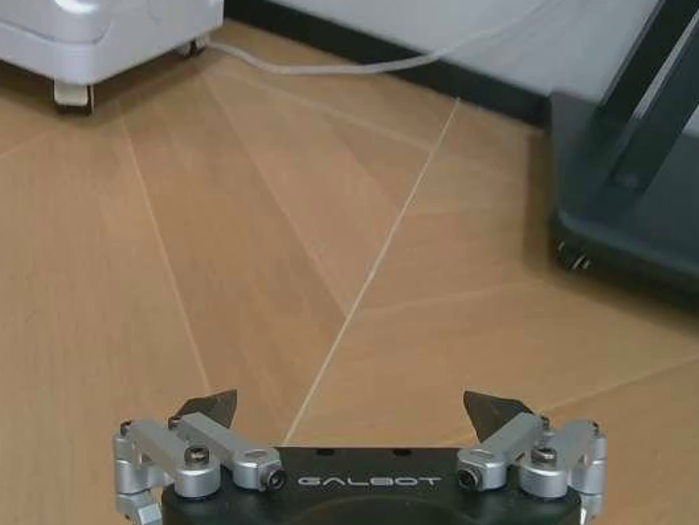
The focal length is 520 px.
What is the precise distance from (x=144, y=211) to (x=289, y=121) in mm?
305

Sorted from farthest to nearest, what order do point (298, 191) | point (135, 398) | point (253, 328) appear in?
point (298, 191) > point (253, 328) > point (135, 398)

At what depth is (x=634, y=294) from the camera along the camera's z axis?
0.62 metres

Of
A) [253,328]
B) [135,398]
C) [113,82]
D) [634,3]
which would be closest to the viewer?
[135,398]

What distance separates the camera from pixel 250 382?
397mm

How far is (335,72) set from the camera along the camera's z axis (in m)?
0.93

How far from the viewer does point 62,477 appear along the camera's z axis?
308mm

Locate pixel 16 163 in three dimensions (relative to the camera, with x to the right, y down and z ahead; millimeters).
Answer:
(-348, -104, 527)

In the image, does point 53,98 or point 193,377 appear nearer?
point 193,377

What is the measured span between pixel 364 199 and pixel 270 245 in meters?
0.16

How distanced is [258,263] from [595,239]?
33.8 cm

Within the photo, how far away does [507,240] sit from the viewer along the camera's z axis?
64.8 centimetres

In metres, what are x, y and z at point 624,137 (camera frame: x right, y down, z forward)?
(0.383, -0.174, 0.745)

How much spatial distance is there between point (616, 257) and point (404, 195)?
0.839 feet

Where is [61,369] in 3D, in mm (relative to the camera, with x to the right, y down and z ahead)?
(-209, 78, 363)

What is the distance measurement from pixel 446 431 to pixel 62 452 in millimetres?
276

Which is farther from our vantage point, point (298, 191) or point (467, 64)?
point (467, 64)

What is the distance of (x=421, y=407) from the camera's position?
16.54 inches

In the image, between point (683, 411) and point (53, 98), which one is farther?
point (53, 98)

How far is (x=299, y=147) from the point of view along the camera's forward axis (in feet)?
2.30

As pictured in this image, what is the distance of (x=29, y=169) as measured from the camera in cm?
52.5

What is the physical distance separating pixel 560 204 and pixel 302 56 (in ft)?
1.95

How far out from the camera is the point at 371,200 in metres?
0.64
